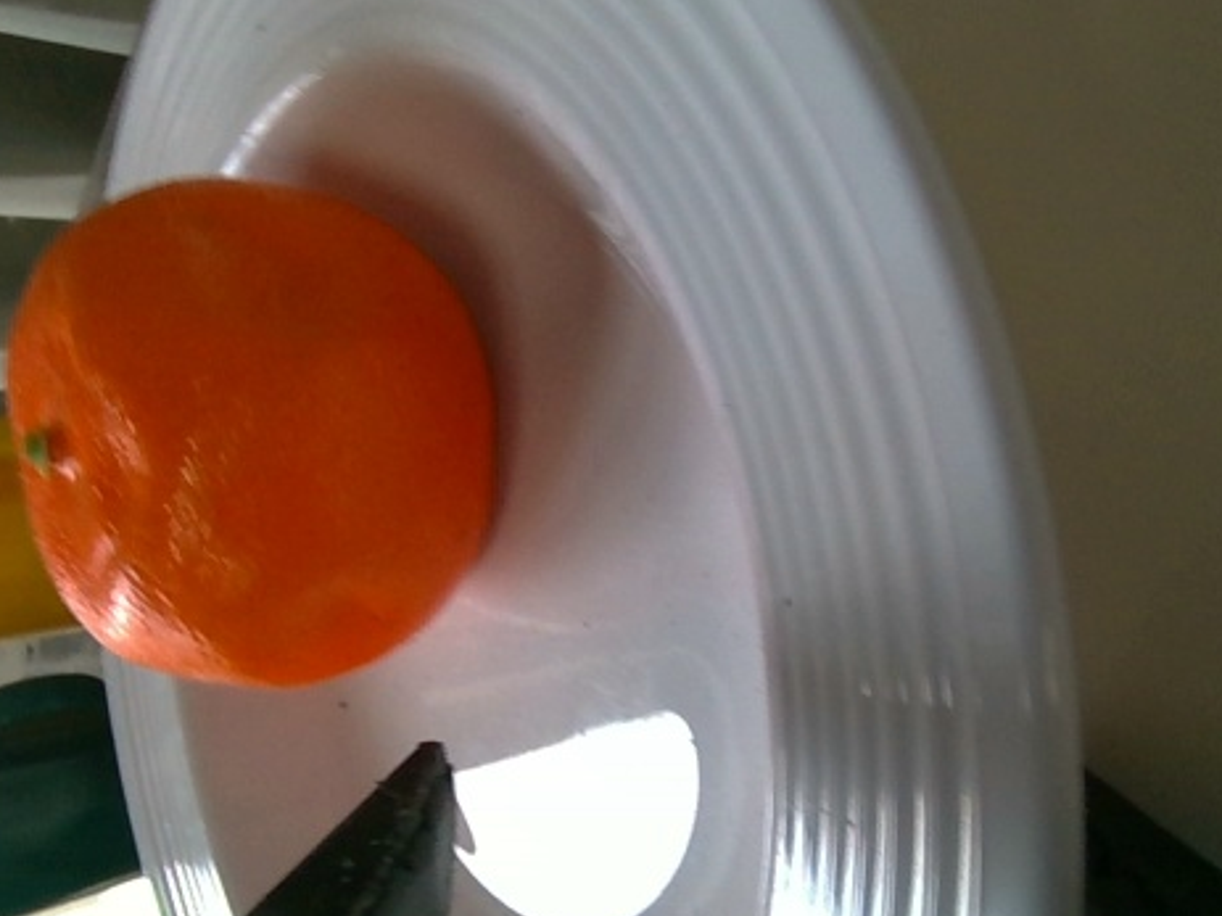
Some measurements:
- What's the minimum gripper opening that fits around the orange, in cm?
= 6.2
